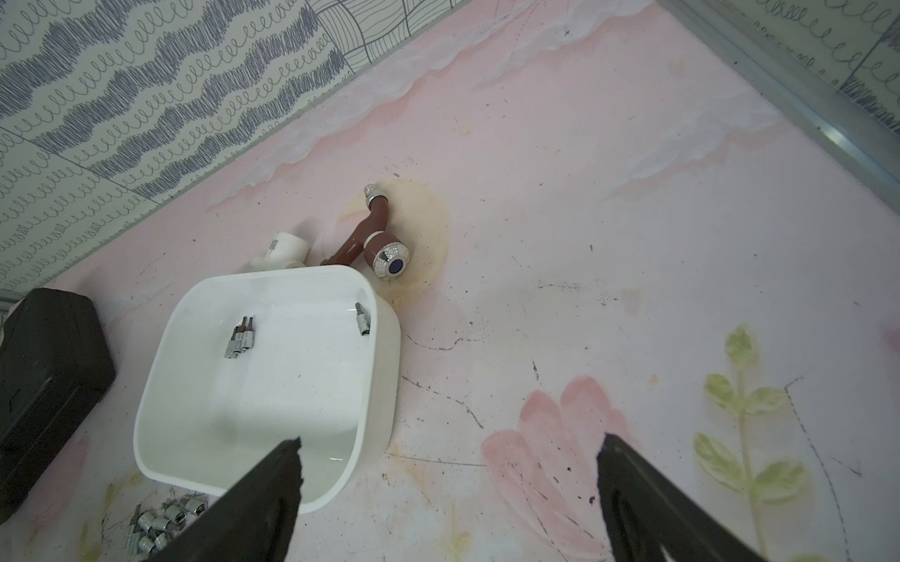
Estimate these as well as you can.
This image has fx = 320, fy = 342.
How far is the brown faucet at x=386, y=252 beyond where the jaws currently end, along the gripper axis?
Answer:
It's 201 mm.
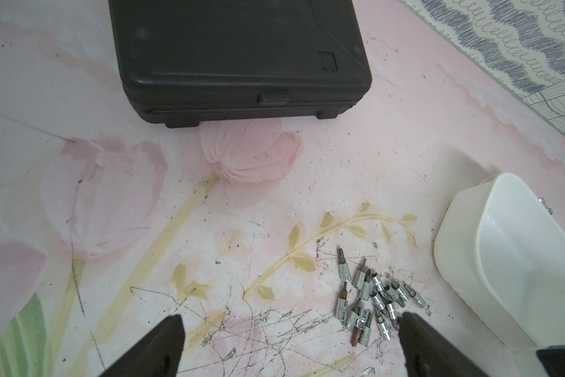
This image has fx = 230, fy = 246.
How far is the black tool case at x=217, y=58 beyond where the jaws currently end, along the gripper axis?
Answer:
It's 148 mm.
